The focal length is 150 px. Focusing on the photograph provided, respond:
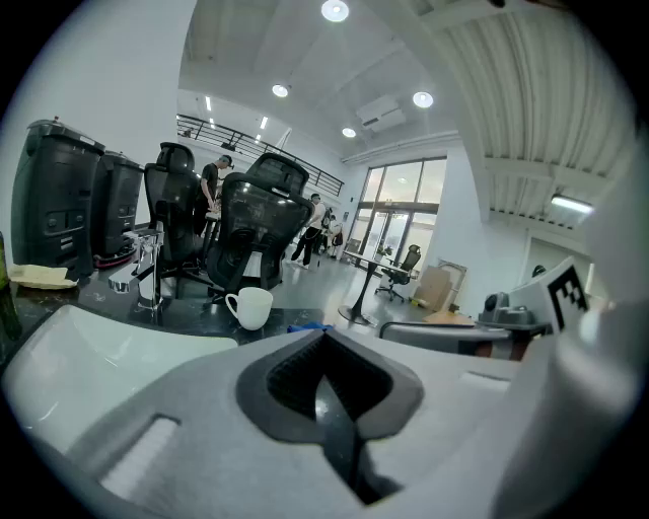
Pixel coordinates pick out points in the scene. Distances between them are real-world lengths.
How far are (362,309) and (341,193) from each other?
6037 mm

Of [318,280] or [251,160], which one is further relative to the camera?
[251,160]

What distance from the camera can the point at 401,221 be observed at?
4.805 m

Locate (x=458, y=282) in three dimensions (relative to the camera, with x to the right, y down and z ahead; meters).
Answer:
(3.137, 0.580, 2.892)

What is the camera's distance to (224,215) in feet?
2.220

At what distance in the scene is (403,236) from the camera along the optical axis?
4.667 metres

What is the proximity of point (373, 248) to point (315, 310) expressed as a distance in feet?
17.723

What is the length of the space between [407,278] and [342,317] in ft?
6.589

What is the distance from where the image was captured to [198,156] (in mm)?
3532

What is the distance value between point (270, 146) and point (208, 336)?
20.686 feet

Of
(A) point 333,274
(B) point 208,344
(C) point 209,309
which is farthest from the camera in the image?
(A) point 333,274

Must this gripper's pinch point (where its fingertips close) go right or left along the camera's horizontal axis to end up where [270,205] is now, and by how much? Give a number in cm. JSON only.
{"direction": "left", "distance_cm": 29.5}

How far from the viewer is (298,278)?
261.8 cm

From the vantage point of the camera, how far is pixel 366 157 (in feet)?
18.725

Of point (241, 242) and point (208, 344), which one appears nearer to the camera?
point (208, 344)

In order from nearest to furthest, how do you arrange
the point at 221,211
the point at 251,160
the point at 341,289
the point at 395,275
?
the point at 221,211
the point at 341,289
the point at 395,275
the point at 251,160

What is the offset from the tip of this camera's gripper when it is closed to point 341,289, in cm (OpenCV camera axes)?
(28.4, 51.9, 259.4)

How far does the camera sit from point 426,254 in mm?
3691

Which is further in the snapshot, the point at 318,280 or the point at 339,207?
the point at 339,207

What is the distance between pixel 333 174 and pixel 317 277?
5284 mm

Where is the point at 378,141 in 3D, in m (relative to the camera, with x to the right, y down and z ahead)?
(2.076, -4.509, 4.898)

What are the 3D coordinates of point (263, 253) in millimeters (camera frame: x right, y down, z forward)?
(-356, -22, 843)

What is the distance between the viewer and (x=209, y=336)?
0.259 m

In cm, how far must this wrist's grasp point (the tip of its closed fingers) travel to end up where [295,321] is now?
34.6

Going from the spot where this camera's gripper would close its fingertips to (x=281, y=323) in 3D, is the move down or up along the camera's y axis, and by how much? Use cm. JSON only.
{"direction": "down", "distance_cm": 12.6}

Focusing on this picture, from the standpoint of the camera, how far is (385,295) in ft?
10.900

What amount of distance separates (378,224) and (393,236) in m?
0.855
